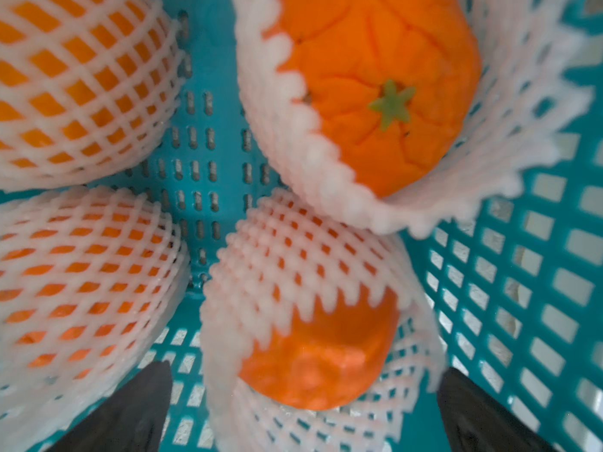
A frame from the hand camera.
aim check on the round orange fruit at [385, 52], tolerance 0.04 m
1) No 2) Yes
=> 1
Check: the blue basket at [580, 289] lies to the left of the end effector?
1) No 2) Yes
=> 1
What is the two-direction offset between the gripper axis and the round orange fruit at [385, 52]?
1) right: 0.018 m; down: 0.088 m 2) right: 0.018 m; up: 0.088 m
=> 2
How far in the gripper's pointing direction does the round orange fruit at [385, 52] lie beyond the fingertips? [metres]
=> 0.013 m
